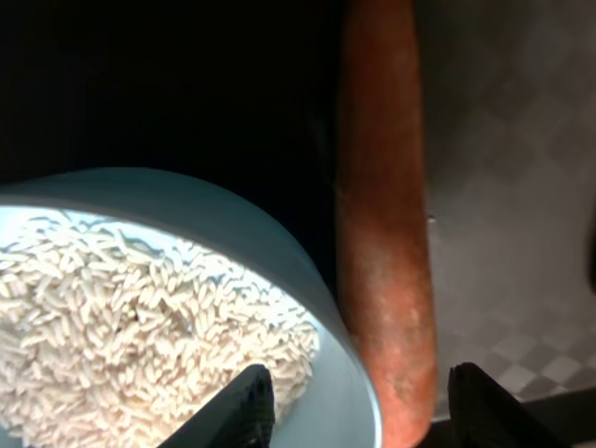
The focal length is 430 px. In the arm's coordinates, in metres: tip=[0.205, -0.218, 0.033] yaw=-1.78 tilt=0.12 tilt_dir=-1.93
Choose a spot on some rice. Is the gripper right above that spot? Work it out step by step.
Rice: pixel (121, 327)
Spot straight below the gripper: (352, 346)
Offset right in the picture ≈ -0.061 m
Offset up in the picture ≈ -0.002 m
Picture right, in the arm's axes = (cos(yaw), sin(yaw)) = (cos(-1.78), sin(-1.78)) = (-0.208, -0.978)
Picture up, in the arm's axes = (-sin(yaw), cos(yaw)) = (0.978, -0.208)
Move = offset right * picture right + offset up * picture up = -0.061 * (-0.208, -0.978) + (-0.002) * (0.978, -0.208) = (0.011, 0.060) m
Target = tip + move = (0.205, -0.218) + (0.011, 0.060) = (0.216, -0.158) m
Distance to move = sqrt(0.011^2 + 0.060^2) = 0.061 m
Lined up (within 0.02 m)? 0.061 >= 0.02, so no
